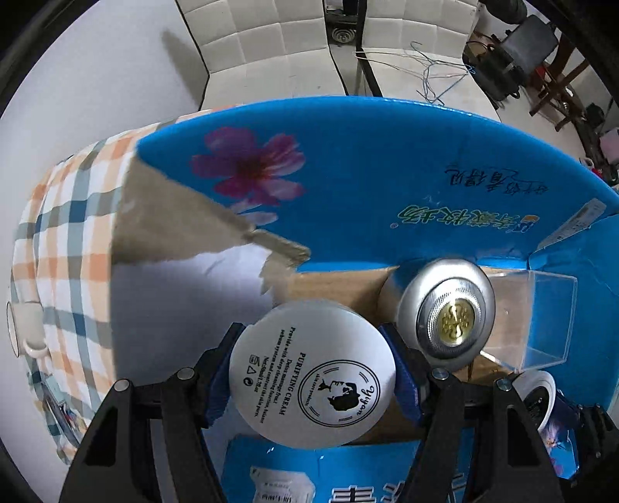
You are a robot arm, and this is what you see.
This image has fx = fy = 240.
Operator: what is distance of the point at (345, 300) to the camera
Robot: 16.0 centimeters
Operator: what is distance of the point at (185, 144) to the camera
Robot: 6.8 centimeters
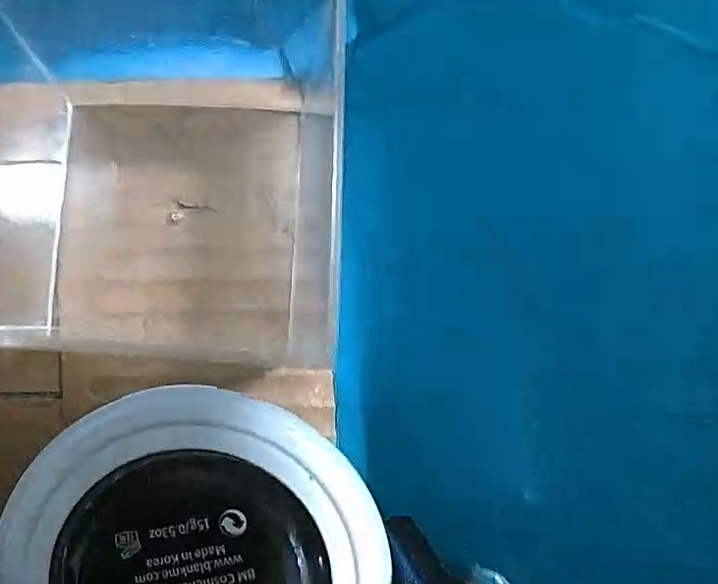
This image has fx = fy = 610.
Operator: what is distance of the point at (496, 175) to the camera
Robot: 11.3 centimeters
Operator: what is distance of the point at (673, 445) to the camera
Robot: 8.4 centimeters
